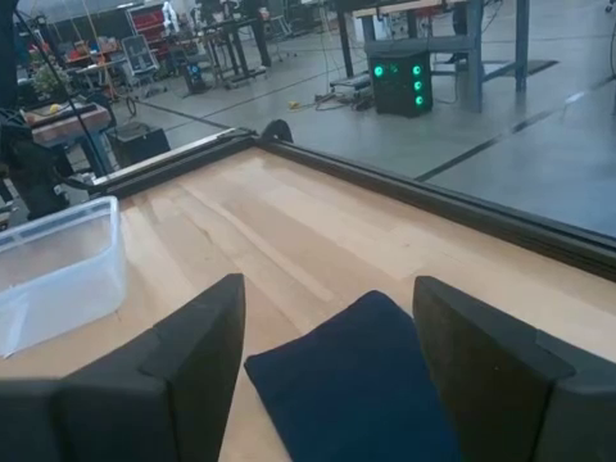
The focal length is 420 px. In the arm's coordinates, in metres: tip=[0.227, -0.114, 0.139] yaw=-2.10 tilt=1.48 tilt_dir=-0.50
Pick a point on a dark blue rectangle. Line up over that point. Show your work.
Dark blue rectangle: at (361, 366)
Spot straight below the gripper: below the picture
Offset right in the picture ≈ -0.001 m
Offset up in the picture ≈ 0.100 m
Picture right, in the arm's axes = (cos(yaw), sin(yaw)) = (cos(-2.10), sin(-2.10)) = (-0.505, -0.863)
Picture up, in the arm's axes = (-sin(yaw), cos(yaw)) = (0.863, -0.505)
Move = offset right × picture right + offset up × picture up = -0.001 × (-0.505, -0.863) + 0.100 × (0.863, -0.505) = (0.087, -0.050) m
New position = tip + move = (0.227, -0.114) + (0.087, -0.050) = (0.314, -0.164) m
Length of the move = √(0.087² + (-0.050)²) = 0.100 m
Lined up before moving (within 0.02 m)? 0.100 ≥ 0.02, so no
